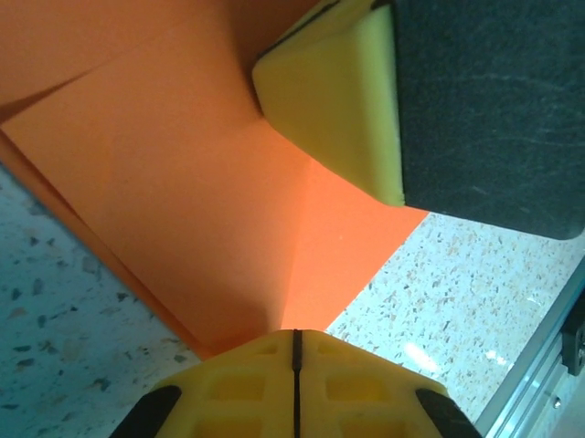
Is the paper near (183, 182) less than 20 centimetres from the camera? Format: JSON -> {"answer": true}
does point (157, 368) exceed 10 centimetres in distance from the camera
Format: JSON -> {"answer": false}
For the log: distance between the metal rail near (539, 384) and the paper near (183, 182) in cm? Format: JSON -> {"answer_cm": 33.1}
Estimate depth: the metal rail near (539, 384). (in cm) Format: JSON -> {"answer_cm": 28.1}
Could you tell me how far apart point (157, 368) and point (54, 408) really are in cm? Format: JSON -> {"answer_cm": 2.1}
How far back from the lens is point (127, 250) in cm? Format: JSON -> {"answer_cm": 7.4}
